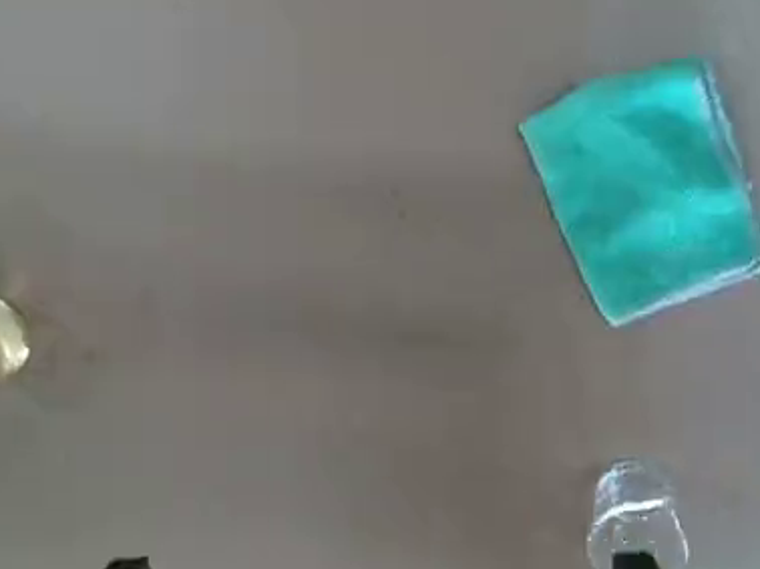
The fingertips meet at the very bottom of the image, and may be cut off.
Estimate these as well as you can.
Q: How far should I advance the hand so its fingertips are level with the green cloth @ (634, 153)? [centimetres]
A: Approx. 33.1 cm.
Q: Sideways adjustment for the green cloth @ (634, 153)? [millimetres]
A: 129 mm to the right.
